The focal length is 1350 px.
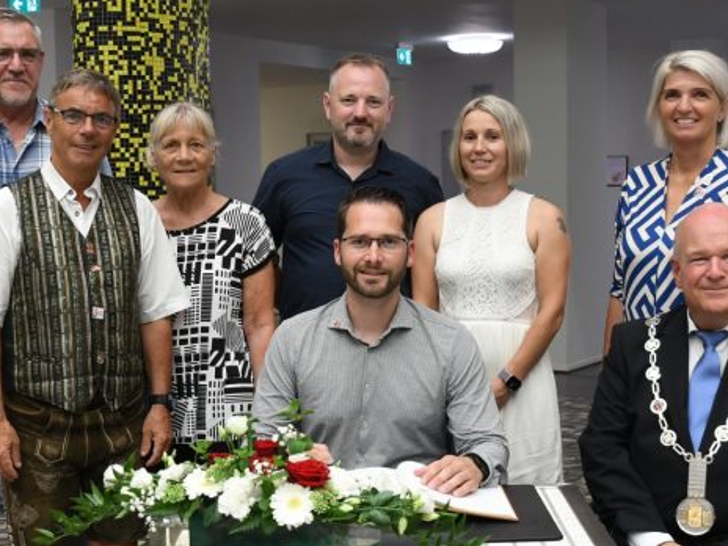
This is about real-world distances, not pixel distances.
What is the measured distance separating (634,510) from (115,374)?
53.8 inches

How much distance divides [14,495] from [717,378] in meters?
1.78

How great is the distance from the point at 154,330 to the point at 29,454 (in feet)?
1.53

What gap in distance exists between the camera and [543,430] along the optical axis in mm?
3753

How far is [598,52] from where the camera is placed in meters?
12.1

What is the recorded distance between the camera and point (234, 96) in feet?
45.3

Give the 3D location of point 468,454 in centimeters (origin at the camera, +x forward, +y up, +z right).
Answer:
(302, -41, 23)

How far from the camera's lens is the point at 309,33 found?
1380 centimetres

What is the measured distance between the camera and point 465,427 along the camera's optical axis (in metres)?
3.09

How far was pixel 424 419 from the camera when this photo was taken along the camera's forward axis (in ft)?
10.2

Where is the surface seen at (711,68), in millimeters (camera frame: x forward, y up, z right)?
(3603, 535, 911)

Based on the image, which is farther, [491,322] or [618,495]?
[491,322]

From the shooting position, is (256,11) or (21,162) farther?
(256,11)

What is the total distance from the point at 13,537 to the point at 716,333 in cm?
185

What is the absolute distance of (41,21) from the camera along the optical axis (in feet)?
36.1

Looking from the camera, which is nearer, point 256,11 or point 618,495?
point 618,495

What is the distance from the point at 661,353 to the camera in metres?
3.15

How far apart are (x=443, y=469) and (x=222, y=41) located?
11.3 metres

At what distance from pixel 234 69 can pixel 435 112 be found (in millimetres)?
3741

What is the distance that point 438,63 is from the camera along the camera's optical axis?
54.4ft

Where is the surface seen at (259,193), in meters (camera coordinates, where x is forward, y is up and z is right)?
(4.13, 0.24, -0.32)

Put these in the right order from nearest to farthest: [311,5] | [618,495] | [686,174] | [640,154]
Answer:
[618,495] < [686,174] < [311,5] < [640,154]

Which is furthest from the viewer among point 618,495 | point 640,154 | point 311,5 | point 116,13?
point 640,154
